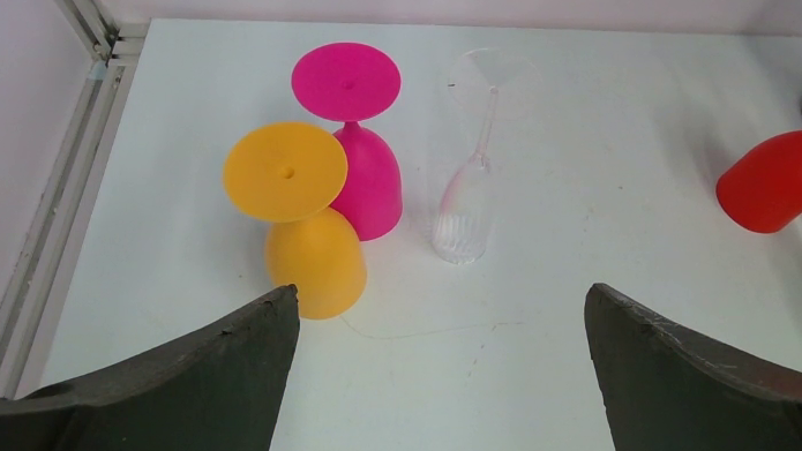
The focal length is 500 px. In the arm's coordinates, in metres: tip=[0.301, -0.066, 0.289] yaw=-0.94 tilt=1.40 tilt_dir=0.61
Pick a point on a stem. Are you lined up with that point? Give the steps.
Stem: pixel (494, 91)
Going straight down, the gripper lands at: (415, 435)
Gap right in the picture: about 0.039 m
Gap up in the picture: about 0.171 m
Picture right, in the arm's axes = (cos(yaw), sin(yaw)) = (cos(-0.94), sin(-0.94)) = (0.590, -0.808)
Picture up, in the arm's axes = (-sin(yaw), cos(yaw)) = (0.808, 0.590)
Move = gap right * picture right + gap up * picture up = 0.039 * (0.590, -0.808) + 0.171 * (0.808, 0.590) = (0.161, 0.069) m
New position = tip + move = (0.301, -0.066) + (0.161, 0.069) = (0.462, 0.003) m
Length of the move = sqrt(0.161^2 + 0.069^2) = 0.175 m
Lined up (within 0.02 m)? 0.175 >= 0.02, so no
